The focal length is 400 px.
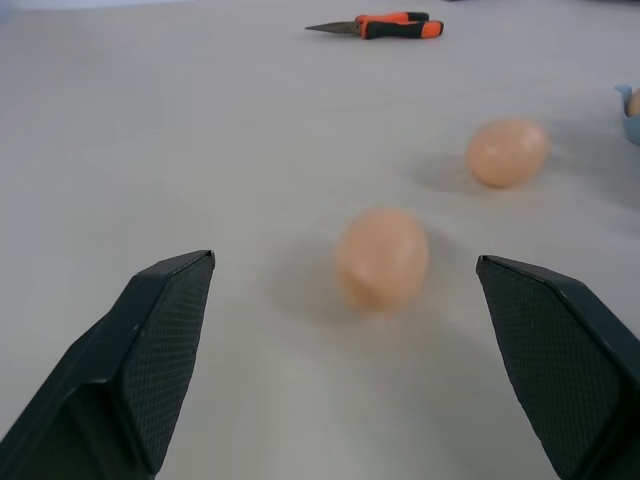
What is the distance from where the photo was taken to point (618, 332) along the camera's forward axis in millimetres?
63

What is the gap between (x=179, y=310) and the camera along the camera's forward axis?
7.7cm

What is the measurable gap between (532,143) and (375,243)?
122 millimetres

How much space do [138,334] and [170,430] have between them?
0.024 m

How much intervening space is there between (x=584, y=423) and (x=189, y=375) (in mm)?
74

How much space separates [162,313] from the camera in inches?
2.71

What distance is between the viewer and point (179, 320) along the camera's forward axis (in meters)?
0.077

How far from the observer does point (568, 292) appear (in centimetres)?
7.1

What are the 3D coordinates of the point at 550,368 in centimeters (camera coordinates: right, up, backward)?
(4.3, -2.3, -7.1)

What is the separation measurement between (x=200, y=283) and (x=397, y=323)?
0.089 meters

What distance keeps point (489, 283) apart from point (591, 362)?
0.120 feet

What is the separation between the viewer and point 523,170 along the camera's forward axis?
219mm

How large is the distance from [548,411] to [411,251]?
9.3cm

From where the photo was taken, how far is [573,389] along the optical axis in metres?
0.065

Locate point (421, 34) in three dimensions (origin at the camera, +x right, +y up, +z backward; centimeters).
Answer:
(12.2, 24.5, -45.2)

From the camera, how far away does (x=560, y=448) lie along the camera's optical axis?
0.223 feet

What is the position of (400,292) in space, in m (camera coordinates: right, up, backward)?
(0.032, -0.019, -0.151)

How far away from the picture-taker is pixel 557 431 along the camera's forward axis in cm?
6.9
